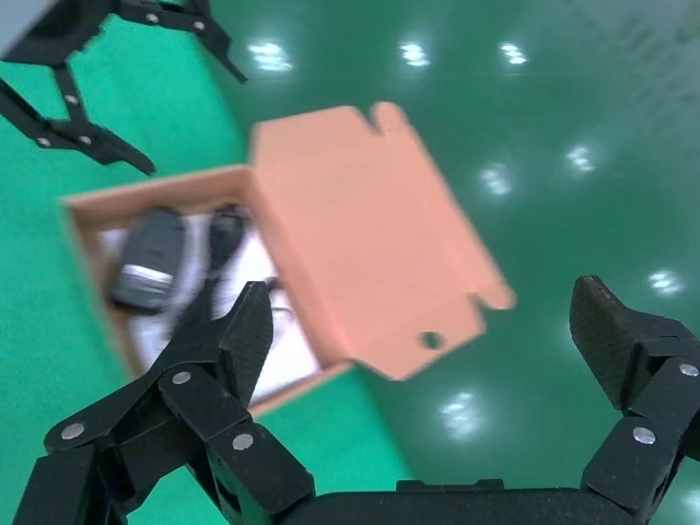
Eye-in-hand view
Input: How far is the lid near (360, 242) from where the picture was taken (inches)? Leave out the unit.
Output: 20.3
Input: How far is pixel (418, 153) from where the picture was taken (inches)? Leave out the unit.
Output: 24.3
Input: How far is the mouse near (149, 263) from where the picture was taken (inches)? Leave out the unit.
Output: 17.8
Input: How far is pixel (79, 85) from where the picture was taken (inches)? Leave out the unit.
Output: 21.6
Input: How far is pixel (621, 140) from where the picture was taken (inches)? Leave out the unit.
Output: 30.3
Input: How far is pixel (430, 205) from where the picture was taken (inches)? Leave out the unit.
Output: 23.0
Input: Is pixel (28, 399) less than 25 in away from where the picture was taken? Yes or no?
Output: Yes.
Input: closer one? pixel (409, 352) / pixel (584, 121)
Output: pixel (409, 352)
